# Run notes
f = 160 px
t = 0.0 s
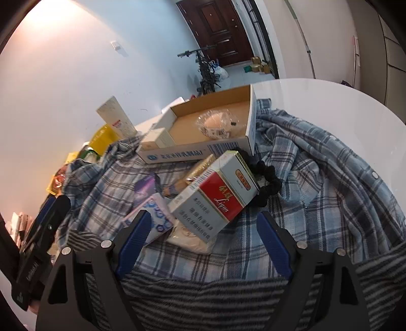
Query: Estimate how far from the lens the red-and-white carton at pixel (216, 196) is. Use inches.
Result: Depth: 6.0 in.
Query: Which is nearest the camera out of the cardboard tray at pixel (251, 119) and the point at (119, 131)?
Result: Going with the cardboard tray at pixel (251, 119).
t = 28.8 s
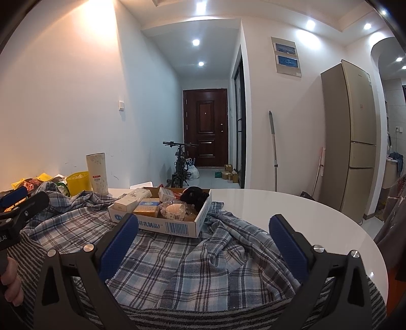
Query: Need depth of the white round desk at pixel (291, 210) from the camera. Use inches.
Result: Looks like 15.9 in.
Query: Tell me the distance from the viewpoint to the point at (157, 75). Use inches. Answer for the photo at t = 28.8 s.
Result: 83.7 in or so.
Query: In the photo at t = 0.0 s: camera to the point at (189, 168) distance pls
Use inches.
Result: 11.1 in, roughly.
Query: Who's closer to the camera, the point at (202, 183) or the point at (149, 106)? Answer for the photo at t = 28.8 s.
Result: The nearer one is the point at (149, 106).
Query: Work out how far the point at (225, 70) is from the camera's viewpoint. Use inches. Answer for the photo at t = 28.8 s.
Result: 122.1 in or so.
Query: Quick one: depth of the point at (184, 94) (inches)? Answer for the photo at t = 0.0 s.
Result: Around 79.4 in.
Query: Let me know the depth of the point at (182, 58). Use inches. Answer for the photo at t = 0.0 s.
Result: Depth: 81.4 in.
